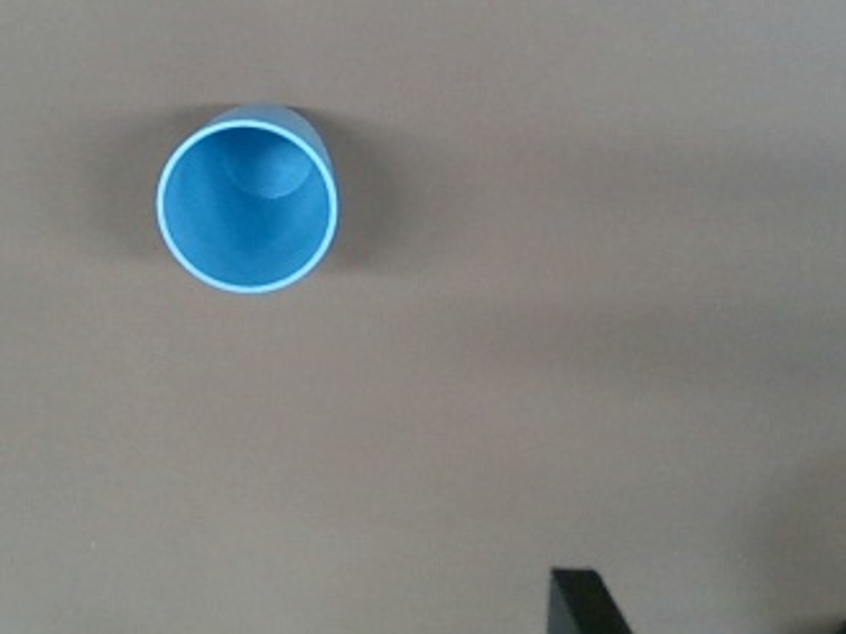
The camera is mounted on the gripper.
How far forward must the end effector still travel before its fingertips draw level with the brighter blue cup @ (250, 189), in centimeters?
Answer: 37.3 cm more.
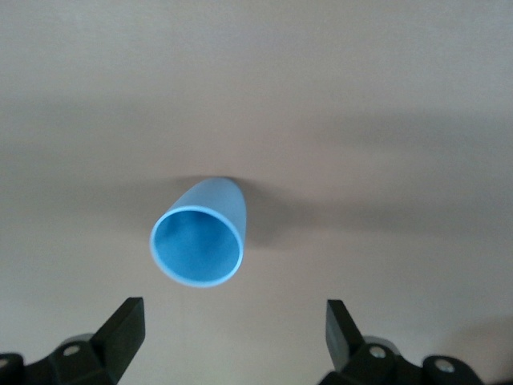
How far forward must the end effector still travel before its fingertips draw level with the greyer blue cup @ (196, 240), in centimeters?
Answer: 16.0 cm more.
